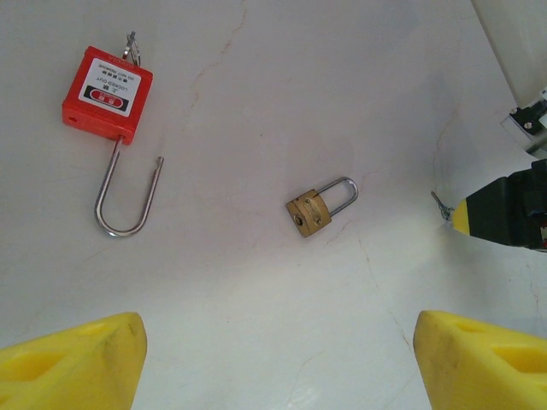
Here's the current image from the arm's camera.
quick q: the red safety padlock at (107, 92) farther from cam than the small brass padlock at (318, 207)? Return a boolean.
false
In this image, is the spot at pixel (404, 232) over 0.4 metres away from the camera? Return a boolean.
false
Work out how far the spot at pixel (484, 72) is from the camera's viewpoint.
51.8 centimetres
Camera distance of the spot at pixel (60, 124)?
19.4 centimetres
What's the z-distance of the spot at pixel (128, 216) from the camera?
19.9 centimetres
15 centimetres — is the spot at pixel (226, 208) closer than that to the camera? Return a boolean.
false
